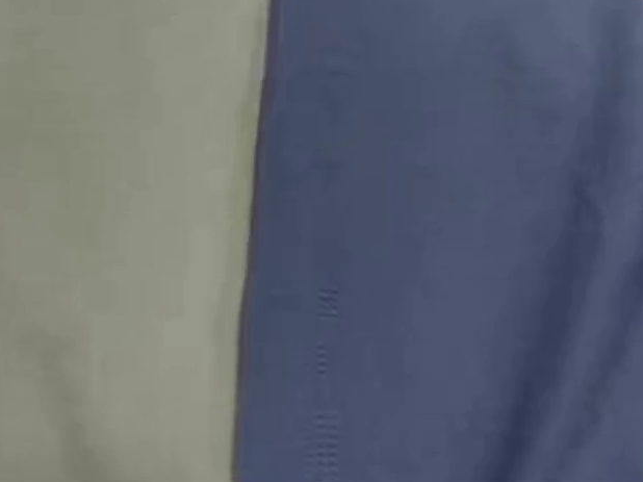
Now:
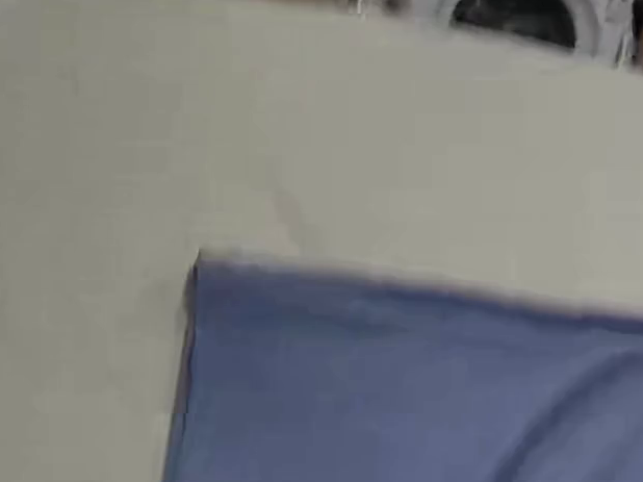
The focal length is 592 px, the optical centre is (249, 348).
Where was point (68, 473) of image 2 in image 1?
[128, 69]
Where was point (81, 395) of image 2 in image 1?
out of view
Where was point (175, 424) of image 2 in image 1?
[262, 6]
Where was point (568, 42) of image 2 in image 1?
out of view
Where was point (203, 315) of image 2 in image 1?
out of view
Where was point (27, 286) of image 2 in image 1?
out of view
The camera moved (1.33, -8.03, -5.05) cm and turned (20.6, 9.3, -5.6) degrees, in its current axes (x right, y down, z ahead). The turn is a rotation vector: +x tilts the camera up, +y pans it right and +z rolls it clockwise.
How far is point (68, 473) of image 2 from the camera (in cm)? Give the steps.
Match in image 1: (128, 69)
Lens distortion: too large to triangulate
Estimated depth ≈ 23.6 cm
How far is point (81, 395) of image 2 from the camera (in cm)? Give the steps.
Match in image 1: out of view, so can't triangulate
Estimated depth ≈ 26.5 cm
